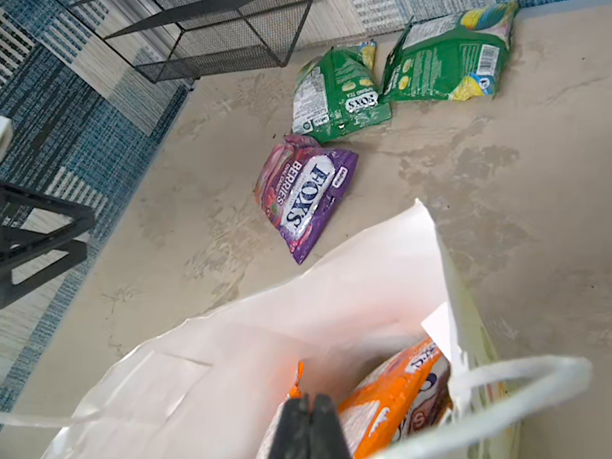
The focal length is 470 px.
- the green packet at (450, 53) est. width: 6 inches.
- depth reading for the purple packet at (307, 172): 21 inches.
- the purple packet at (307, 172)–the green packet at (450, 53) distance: 8 inches.
